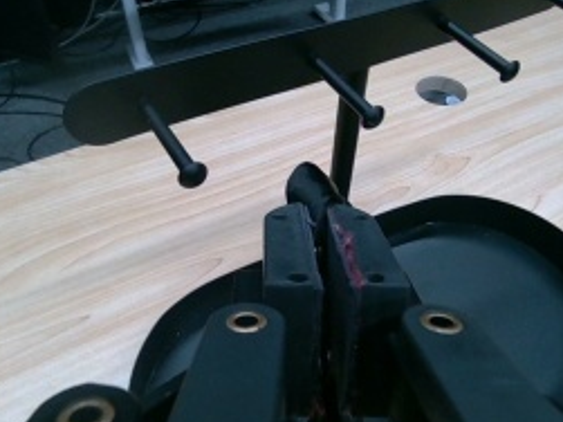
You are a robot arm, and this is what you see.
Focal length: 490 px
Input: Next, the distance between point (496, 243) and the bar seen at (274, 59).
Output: Roughly 25.1 cm
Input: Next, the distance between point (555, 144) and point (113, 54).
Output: Roughly 161.4 cm
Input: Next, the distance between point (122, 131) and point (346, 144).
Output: Roughly 11.7 cm
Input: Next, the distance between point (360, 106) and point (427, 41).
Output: Roughly 7.2 cm
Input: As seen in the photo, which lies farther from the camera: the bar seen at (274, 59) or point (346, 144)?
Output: Point (346, 144)
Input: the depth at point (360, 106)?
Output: Roughly 16.4 cm
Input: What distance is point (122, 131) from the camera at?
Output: Roughly 16.4 cm
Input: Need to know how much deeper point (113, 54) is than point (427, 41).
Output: Roughly 150.5 cm
